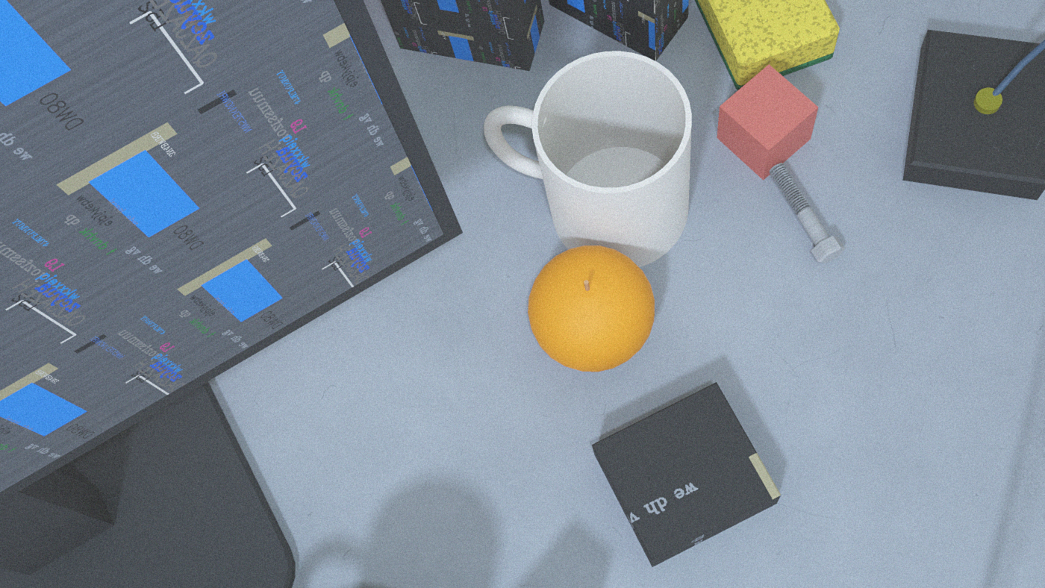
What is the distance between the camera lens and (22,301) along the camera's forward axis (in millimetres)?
426

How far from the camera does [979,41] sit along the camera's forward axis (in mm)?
698

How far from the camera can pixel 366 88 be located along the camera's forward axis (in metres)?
0.428

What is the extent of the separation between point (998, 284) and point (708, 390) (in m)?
0.184

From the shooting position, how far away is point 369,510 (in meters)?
0.671

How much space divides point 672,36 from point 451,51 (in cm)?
14.3

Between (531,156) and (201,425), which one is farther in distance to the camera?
(531,156)

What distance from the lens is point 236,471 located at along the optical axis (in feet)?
2.224

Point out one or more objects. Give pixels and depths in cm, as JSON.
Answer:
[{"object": "box", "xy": [685, 474], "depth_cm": 62.8}, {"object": "mug", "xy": [608, 146], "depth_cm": 72.5}]

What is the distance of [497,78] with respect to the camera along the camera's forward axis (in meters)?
0.758

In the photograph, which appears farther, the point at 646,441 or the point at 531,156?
the point at 531,156

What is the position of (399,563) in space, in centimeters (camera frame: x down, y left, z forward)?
(15.2, 6.9, 65.9)

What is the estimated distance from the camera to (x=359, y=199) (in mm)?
492

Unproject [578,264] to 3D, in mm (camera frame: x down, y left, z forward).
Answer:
(-16, -31, 639)

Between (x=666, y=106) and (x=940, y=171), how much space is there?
169 millimetres

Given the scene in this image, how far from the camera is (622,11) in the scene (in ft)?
2.356

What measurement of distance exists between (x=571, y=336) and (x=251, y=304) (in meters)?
0.186

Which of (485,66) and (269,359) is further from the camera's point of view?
(485,66)
